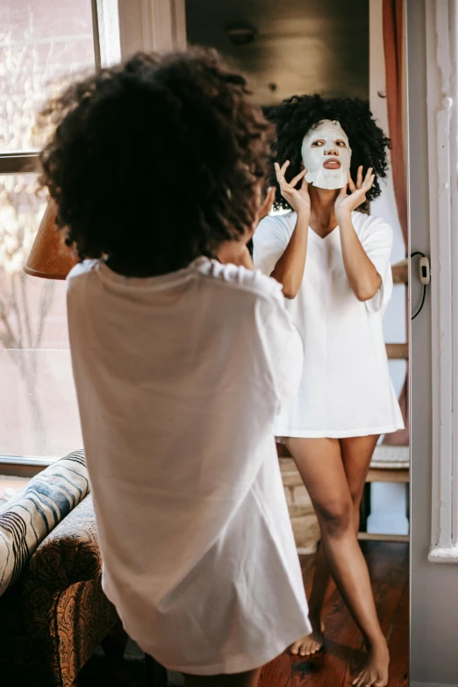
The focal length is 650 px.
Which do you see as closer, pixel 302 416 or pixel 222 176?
pixel 222 176

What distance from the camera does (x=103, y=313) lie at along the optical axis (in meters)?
0.97

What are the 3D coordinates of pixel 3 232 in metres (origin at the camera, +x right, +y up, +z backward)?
(-0.85, 0.42, -2.48)

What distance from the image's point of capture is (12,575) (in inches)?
57.6

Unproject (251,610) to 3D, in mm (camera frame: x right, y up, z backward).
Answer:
(34, -406, -994)

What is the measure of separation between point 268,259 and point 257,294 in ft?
2.19

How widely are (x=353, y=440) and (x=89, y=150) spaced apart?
3.16ft

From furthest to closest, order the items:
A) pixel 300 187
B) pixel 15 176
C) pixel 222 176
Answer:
pixel 15 176 > pixel 300 187 > pixel 222 176

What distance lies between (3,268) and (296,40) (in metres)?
1.47

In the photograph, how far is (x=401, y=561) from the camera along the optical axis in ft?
5.37

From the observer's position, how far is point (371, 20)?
1521 millimetres

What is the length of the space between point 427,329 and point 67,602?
120 cm

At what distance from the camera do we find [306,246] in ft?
4.95

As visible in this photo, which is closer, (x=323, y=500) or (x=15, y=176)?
(x=323, y=500)

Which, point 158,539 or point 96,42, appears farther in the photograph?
point 96,42

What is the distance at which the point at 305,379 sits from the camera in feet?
4.99

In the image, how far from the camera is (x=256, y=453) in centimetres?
94

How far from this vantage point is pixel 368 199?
60.0 inches

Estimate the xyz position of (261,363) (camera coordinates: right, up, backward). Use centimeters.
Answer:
(5, -3, -91)

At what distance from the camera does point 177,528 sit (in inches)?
38.8

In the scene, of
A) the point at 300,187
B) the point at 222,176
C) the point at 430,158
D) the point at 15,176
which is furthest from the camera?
the point at 15,176

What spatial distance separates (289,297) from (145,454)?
0.65m

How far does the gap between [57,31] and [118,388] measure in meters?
1.82
